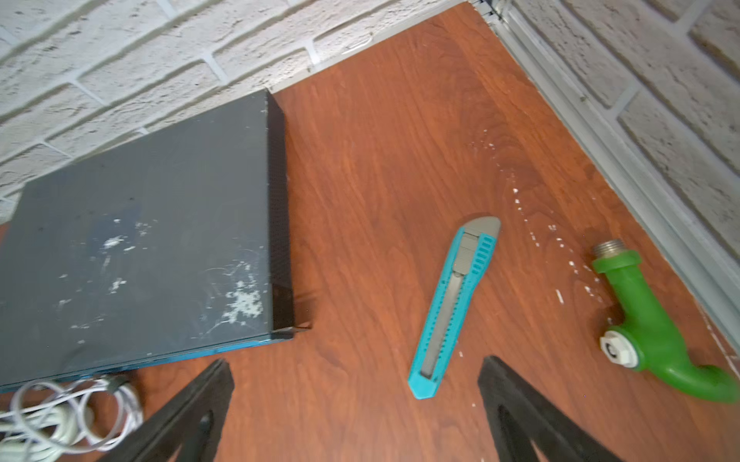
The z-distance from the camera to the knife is 23.0cm.
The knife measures 3.0cm across.
